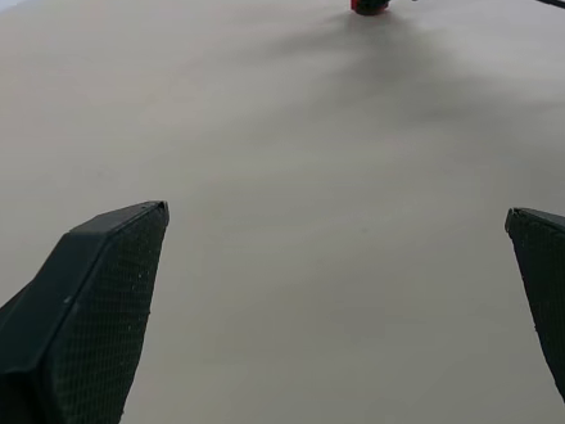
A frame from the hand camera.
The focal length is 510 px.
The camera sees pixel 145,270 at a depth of 9.3cm.
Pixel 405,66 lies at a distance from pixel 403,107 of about 7.7cm.
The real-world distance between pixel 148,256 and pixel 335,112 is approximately 30.9cm.
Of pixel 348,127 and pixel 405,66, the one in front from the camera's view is pixel 348,127.
